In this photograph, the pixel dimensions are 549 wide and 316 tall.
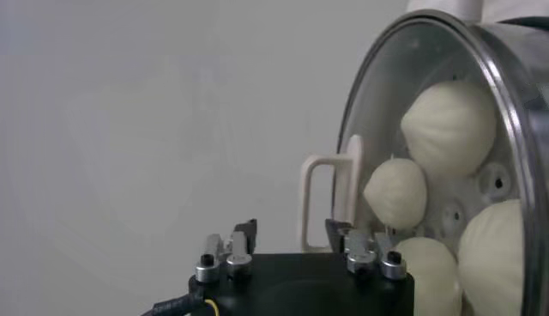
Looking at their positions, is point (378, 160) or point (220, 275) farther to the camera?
point (378, 160)

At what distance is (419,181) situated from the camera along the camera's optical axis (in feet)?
0.917

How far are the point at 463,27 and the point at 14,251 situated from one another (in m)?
0.767

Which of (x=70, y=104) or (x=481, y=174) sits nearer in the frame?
(x=481, y=174)

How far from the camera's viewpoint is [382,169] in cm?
31.2

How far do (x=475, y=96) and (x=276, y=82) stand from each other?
0.370 metres

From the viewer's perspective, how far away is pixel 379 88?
29.7 cm

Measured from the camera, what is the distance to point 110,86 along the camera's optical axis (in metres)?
0.518

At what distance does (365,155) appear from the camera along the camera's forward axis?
1.120ft

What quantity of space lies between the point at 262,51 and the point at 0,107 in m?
0.493

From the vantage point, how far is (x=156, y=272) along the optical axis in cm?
55.9

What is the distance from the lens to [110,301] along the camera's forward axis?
1.857 ft

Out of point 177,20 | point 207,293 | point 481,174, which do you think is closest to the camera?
point 207,293

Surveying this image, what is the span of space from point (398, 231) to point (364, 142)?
0.106 meters

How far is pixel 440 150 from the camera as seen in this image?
0.214 meters

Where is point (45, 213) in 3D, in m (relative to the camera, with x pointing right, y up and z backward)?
(-0.447, -0.101, -0.538)

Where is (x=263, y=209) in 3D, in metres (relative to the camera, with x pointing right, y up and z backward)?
(-0.027, -0.097, -0.556)
